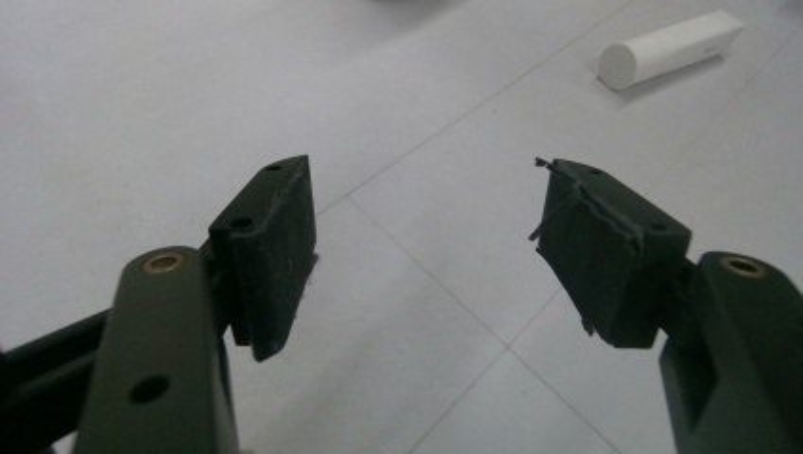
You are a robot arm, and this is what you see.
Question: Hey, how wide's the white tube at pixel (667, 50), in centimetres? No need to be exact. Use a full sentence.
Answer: From the image, the width of the white tube at pixel (667, 50) is estimated at 2 centimetres.

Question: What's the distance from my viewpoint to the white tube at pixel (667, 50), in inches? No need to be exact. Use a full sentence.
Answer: Seen from the camera, the white tube at pixel (667, 50) lies at a depth of 9 inches.

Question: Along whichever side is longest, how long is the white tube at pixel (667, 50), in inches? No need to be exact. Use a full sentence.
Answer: The longest side of the white tube at pixel (667, 50) is approximately 4 inches.

